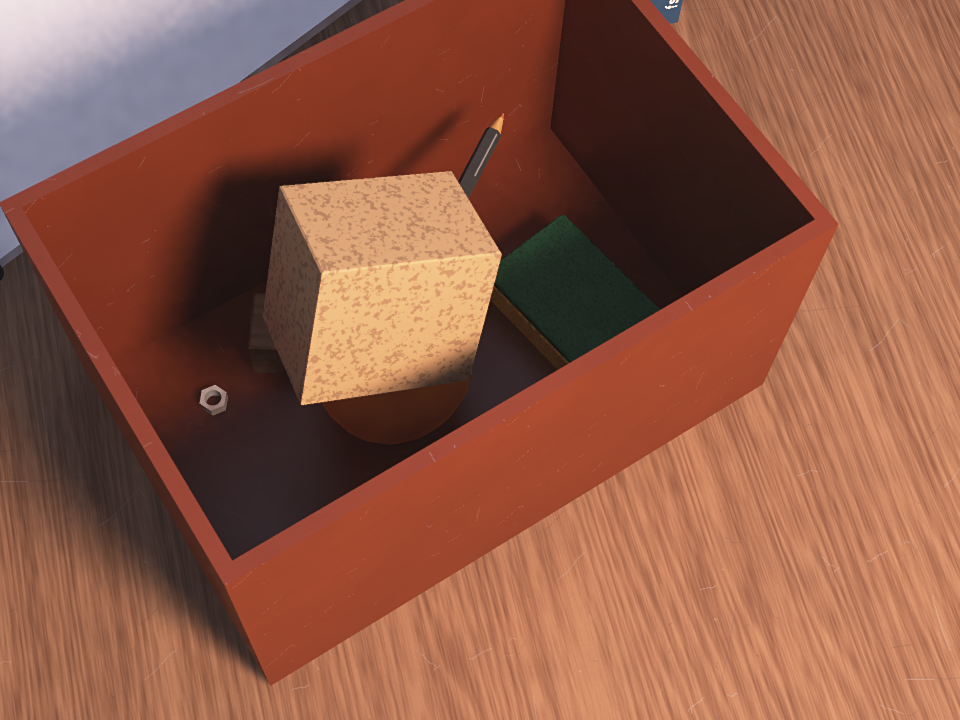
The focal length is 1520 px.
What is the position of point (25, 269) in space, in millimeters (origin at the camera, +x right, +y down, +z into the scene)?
(-248, -49, 826)

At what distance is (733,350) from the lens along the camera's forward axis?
72.0cm

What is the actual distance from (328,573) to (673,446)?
227 mm

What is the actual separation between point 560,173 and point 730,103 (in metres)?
0.19

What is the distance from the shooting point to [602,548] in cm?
76.6

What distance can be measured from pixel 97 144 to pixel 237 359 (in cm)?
15.6

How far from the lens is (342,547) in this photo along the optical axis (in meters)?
0.62

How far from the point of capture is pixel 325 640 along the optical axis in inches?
28.48

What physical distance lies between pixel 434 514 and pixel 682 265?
0.22m

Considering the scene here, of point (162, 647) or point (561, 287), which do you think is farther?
point (561, 287)

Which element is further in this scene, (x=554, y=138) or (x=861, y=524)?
(x=554, y=138)

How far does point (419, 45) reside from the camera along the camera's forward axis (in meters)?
0.72

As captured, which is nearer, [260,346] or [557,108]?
[260,346]

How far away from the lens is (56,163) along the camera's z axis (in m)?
0.84

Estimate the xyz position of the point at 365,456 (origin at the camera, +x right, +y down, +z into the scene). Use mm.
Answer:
(-59, 50, 781)

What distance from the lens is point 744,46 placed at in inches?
35.41

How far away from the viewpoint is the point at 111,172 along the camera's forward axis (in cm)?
66.3
